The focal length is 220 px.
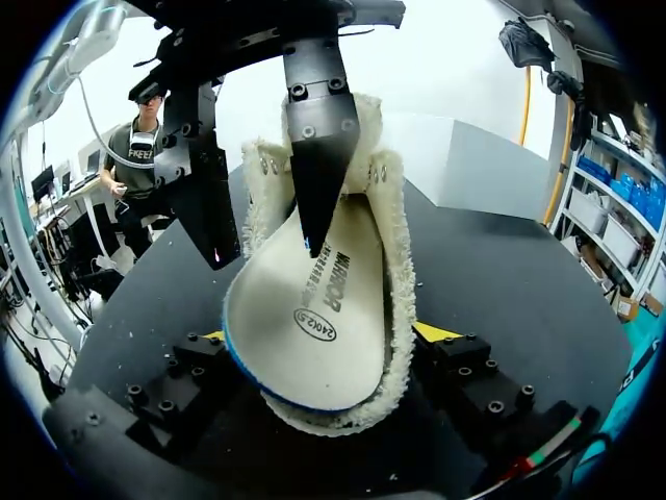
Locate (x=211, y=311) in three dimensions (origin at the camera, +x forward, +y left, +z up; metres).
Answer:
(0.133, 0.087, -0.045)

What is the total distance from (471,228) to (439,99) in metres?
1.09

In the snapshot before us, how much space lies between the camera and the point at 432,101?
91.9cm

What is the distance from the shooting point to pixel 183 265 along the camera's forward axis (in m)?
0.17

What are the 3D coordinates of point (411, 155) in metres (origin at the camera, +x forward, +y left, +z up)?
(0.391, -0.153, 0.184)

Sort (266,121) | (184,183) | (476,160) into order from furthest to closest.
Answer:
(266,121) > (476,160) > (184,183)

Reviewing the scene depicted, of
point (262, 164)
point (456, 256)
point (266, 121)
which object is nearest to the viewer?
point (262, 164)

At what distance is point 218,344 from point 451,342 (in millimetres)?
91

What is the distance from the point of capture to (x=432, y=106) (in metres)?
0.94

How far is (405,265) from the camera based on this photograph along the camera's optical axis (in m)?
0.10

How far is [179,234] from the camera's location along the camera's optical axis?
0.21 meters

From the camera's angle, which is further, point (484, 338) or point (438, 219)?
point (438, 219)

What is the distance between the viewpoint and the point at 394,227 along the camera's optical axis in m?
0.10

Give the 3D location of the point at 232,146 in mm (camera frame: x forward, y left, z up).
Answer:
(1175, 645, 644)

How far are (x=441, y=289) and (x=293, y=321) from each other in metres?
0.14

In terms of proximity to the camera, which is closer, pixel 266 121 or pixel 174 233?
pixel 174 233

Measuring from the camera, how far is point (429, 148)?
0.32 m

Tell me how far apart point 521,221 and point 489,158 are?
16.1 centimetres

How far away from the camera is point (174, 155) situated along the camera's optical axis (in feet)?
0.23

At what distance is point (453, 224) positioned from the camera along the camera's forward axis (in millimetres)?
269

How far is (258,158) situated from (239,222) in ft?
0.51

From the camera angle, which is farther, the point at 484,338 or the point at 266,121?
the point at 266,121
